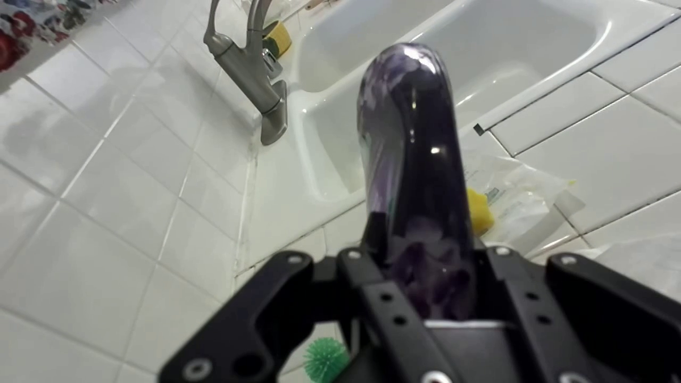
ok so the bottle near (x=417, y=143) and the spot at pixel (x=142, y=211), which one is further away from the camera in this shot The spot at pixel (x=142, y=211) lies farther out.
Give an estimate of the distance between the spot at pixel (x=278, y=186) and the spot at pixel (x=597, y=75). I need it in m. About 0.45 m, straight-line.
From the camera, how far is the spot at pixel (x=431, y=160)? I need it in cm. The depth is 14 cm.
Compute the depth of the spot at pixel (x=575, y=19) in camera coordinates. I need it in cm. Estimated at 48 cm.
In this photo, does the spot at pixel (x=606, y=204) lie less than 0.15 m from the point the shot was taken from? No
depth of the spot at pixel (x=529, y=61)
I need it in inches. It's 29 in away.
